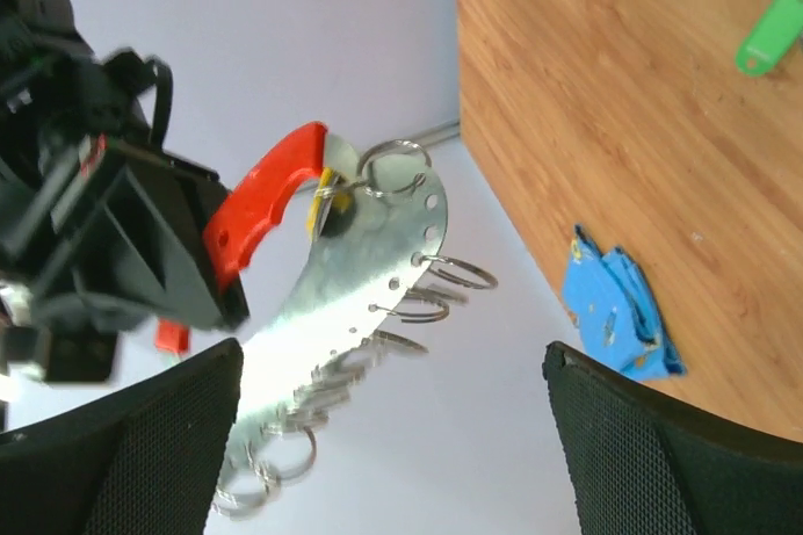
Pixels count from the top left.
sideways alignment to the yellow key @ (328, 195): left by 0.022 m
sideways alignment to the green key @ (779, 33): right by 0.209 m
the yellow key @ (328, 195) distance along gripper axis: 0.044 m
tool tip to the green key @ (779, 33) along axis: 0.204 m
